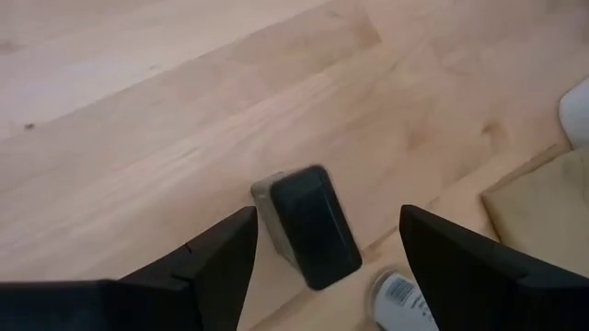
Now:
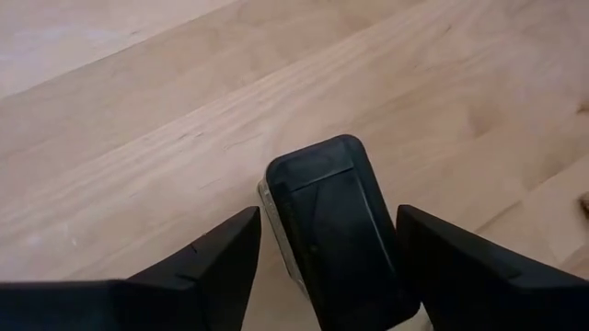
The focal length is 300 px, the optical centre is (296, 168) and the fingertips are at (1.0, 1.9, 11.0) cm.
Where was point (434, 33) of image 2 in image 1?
[383, 70]
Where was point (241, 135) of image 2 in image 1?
[239, 149]
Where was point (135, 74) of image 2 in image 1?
[155, 101]
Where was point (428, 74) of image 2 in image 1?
[378, 102]
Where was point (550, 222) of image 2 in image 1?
[459, 211]
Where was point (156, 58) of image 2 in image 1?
[171, 88]
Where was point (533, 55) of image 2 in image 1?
[455, 88]
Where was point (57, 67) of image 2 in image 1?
[92, 95]
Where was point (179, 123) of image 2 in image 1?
[190, 140]
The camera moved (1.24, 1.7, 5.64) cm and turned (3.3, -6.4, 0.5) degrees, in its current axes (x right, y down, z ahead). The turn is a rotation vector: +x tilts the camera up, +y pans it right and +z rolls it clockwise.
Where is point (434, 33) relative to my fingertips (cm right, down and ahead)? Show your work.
Same point in image 1: (383, 70)
Lens distortion: small
With the camera's turn undone = (383, 70) rotated by (-3.3, 6.4, -0.5) degrees = (418, 84)
Disparity in y = 84 − 33 = 51 px
Pixels from centre = 84 − 168 = -84 px
Depth = (focal length × move down − pixels from centre × move ahead) ÷ disparity = (300 × 1.7 − (-84) × 5.64) ÷ 51 = (510 − (-473.76)) ÷ 51 = 983.76 ÷ 51 = 19.3 cm
Right of the camera ≈ 9.0 cm
Down from the camera ≈ -8.8 cm
From the fingertips = (right, down, depth) − fingertips = (9.0, -8.8, 19.3) − (1.0, 1.9, 11.0) = (8.0, -10.7, 8.3) cm
Between the fingers? no
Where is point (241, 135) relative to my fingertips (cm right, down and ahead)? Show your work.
Same point in image 1: (239, 149)
Lens distortion: small
With the camera's turn undone = (239, 149) rotated by (-3.3, 6.4, -0.5) degrees = (273, 167)
Disparity in x = 273 − 241 = 32 px
Pixels from centre = 273 − 296 = -23 px
Depth = (focal length × move right − pixels from centre × move ahead) ÷ disparity = (300 × 1.24 − (-23) × 5.64) ÷ 32 = (372 − (-129.72)) ÷ 32 = 501.72 ÷ 32 = 15.7 cm
Right of the camera = (x − centre x) × depth ÷ focal length = (241 − 296) × 15.7 ÷ 300 = -2.9 cm
Down from the camera = (y − centre y) × depth ÷ focal length = (135 − 168) × 15.7 ÷ 300 = -1.7 cm
From the fingertips = (right, down, depth) − fingertips = (-2.9, -1.7, 15.7) − (1.0, 1.9, 11.0) = (-3.9, -3.6, 4.7) cm
Between the fingers? no
